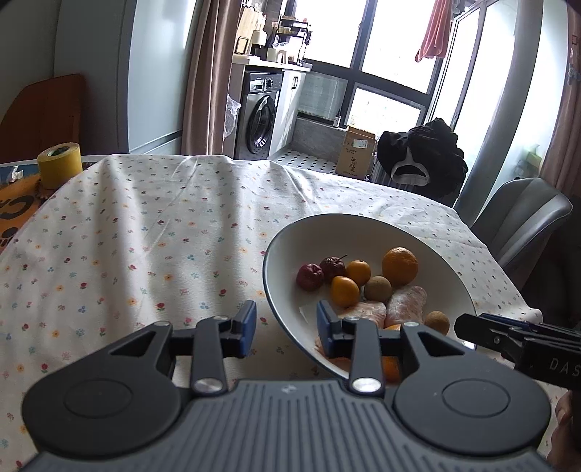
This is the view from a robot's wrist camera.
<question>Could you estimate how far the yellow tape roll at x=60, y=163 is from the camera? In cm, please. Roughly is fine. Answer in JSON.</question>
<answer>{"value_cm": 28}</answer>
<question>what is distance of the white bowl at x=363, y=219 to the camera
In cm, please. Roughly is fine. Answer in JSON.</question>
<answer>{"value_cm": 29}</answer>
<question>Which has more distance from the camera: the spot at x=509, y=239 or the spot at x=339, y=164? Answer in JSON.</question>
<answer>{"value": "spot at x=339, y=164"}</answer>
<question>Estimate depth: the spot at x=404, y=223. In cm, please. Roughly is fine. Answer in JSON.</question>
<answer>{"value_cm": 39}</answer>
